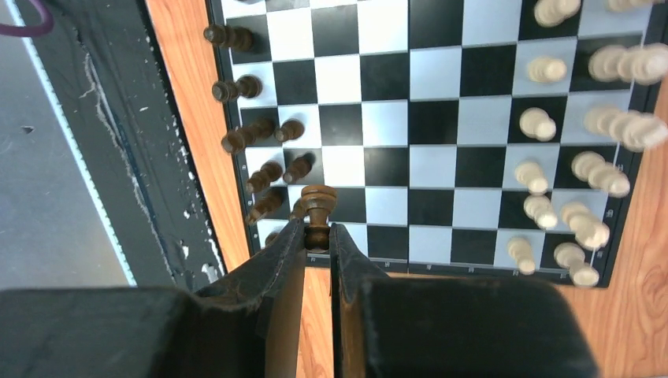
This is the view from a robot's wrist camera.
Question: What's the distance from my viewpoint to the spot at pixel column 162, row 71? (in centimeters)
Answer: The camera is 28.6 cm from the spot at pixel column 162, row 71.

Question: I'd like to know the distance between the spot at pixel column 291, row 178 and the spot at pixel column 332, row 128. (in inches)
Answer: Close to 1.9 in.

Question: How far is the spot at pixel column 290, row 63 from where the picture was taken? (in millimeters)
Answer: Roughly 239 mm.

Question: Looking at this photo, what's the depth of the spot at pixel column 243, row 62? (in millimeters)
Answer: Approximately 247 mm.

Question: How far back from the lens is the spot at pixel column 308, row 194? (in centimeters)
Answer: Close to 14.6 cm.

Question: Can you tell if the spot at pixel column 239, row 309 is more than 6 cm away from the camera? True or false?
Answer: false

